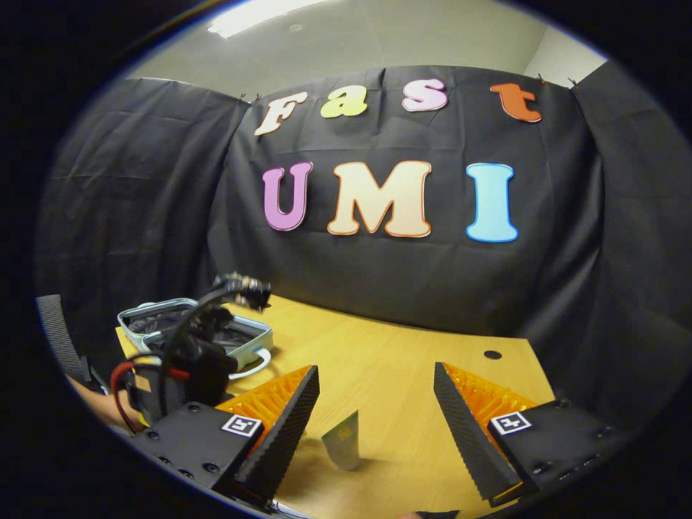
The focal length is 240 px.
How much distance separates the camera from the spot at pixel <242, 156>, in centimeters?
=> 103.9cm
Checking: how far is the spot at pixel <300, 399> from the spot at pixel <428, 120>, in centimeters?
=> 93.9cm
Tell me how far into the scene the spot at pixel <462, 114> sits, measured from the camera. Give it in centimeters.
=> 60.9cm
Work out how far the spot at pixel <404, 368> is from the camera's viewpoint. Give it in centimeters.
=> 49.8cm
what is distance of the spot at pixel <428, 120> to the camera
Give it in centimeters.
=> 66.8cm
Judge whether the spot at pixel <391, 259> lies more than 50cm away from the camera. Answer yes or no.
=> yes
